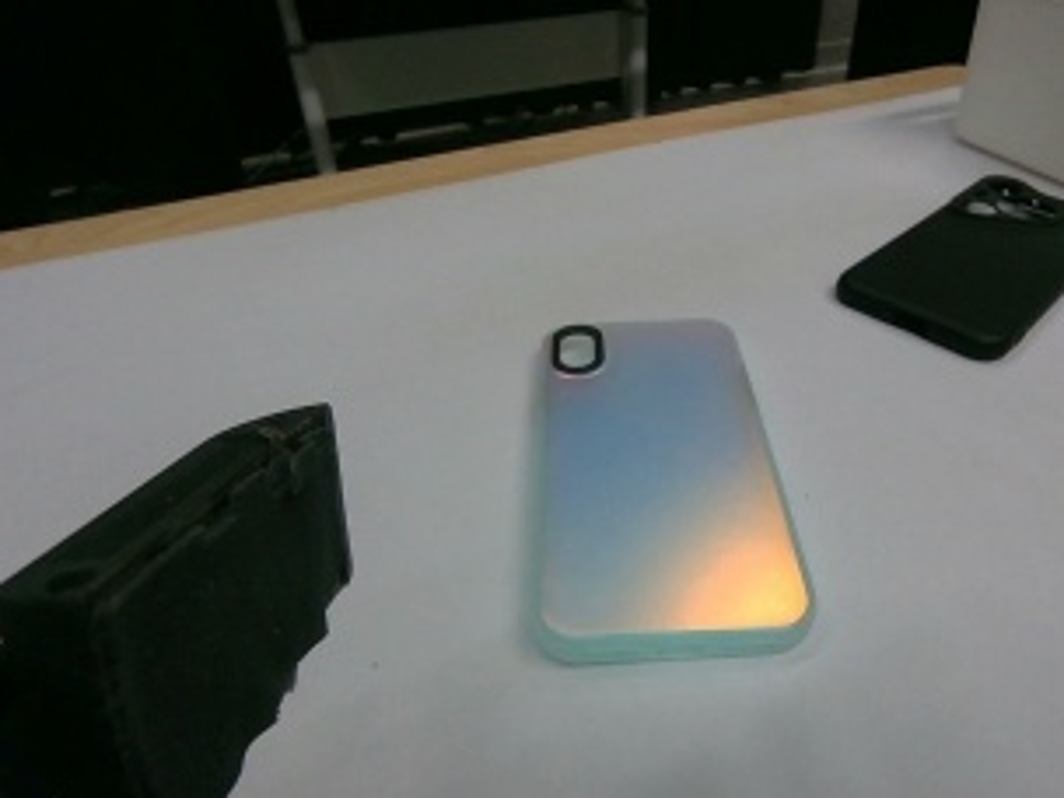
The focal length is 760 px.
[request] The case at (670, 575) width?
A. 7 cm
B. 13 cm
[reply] A. 7 cm
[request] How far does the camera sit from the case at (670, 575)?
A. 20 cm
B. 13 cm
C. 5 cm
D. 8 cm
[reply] A. 20 cm
